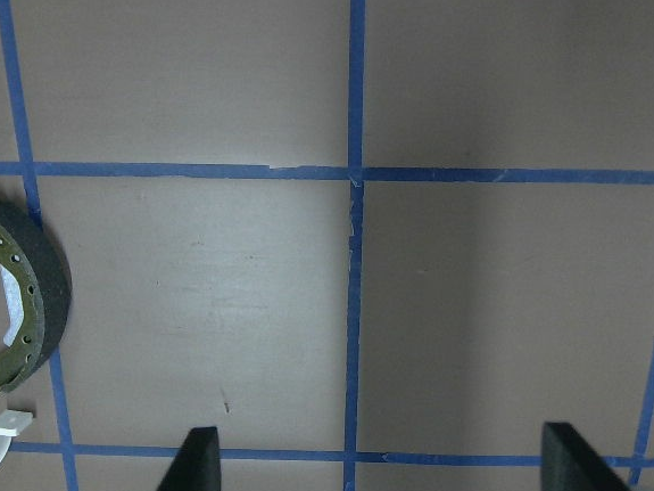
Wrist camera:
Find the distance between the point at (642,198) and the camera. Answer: around 37.9 cm
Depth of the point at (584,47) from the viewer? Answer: around 35.2 cm
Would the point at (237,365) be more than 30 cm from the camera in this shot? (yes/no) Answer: yes
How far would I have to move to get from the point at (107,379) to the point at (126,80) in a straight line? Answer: around 23.8 cm
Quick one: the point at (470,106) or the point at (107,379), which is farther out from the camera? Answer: the point at (107,379)
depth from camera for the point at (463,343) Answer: around 41.5 cm
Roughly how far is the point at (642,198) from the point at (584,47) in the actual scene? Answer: around 11.7 cm
